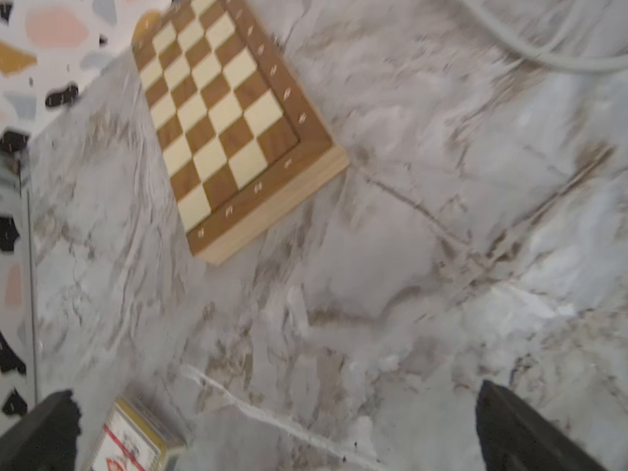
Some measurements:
Ignore everything else; how wide is the brown-and-cream chessboard near (228, 106)?
11.2 centimeters
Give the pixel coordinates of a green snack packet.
Not in view
